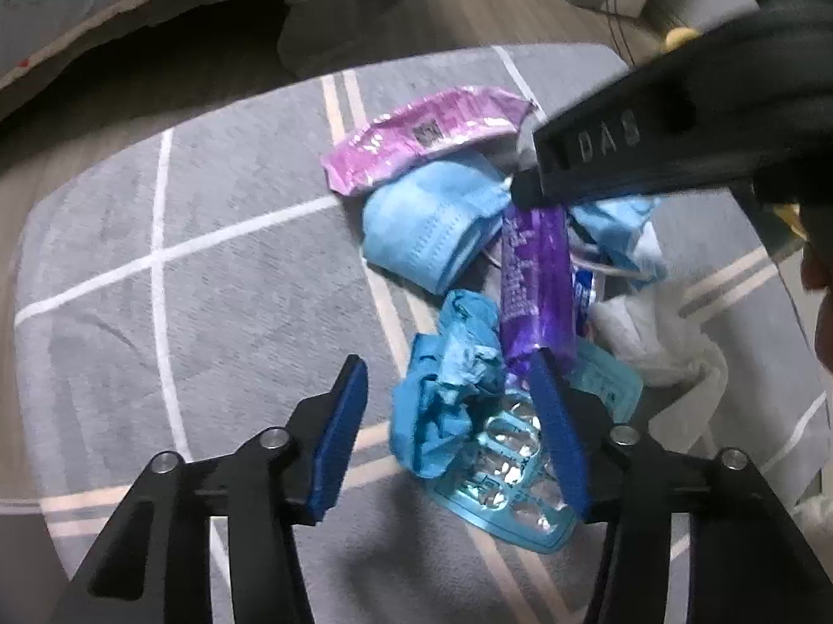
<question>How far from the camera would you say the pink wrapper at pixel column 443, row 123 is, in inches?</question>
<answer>About 8 in.</answer>
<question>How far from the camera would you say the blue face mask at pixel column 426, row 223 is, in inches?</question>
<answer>About 7 in.</answer>
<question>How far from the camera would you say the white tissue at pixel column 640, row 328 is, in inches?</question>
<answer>About 7 in.</answer>
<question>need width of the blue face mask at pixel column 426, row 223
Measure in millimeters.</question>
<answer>Approximately 51 mm.</answer>
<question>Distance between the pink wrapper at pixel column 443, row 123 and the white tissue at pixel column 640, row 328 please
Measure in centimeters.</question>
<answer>About 15 cm apart.</answer>
